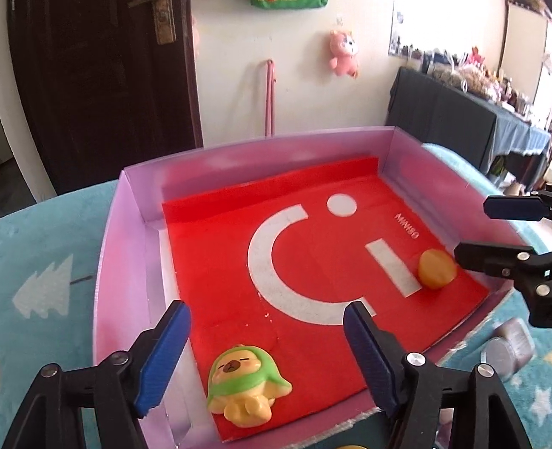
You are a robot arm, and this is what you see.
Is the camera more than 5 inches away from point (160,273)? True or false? True.
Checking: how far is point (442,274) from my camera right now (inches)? It's 7 inches away.
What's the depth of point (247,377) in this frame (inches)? Somewhere near 4 inches.
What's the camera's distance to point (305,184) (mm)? Around 277 millimetres.
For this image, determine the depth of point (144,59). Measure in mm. Looks like 624 millimetres.
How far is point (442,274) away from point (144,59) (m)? 0.89 metres
